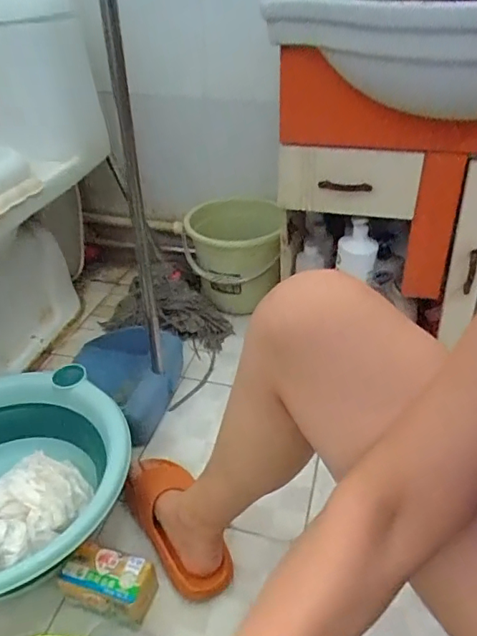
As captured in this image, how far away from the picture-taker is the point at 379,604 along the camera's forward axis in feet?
1.158

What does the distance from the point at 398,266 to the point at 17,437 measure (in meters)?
0.811

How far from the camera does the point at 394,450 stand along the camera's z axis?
357mm

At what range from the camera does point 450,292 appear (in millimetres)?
874

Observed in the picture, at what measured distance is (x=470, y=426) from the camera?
1.040 ft

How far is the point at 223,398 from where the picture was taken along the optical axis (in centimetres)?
96.2

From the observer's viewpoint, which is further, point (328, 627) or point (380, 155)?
point (380, 155)

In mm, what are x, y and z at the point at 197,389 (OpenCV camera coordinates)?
(-82, 143, 1003)

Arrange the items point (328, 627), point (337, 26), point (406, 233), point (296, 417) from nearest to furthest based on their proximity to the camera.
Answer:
point (328, 627) < point (296, 417) < point (337, 26) < point (406, 233)

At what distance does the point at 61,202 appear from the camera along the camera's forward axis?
0.963 meters

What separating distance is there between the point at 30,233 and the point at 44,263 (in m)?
0.125

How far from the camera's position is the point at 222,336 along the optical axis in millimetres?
1129

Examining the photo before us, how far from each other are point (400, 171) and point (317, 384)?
53.1 cm

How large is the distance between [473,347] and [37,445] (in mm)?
747

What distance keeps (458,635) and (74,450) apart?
61.7 cm

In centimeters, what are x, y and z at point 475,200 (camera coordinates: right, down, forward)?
(37.6, -18.7, 79.7)

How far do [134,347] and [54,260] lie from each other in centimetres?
30.4

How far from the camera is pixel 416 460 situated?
34.2 cm

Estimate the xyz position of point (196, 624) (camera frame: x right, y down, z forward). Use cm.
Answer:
(-5.5, 40.3, 66.0)

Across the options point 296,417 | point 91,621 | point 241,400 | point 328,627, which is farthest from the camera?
point 91,621

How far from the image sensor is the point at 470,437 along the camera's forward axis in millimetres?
318

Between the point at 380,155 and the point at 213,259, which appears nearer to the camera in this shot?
the point at 380,155

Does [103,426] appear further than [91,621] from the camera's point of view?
Yes
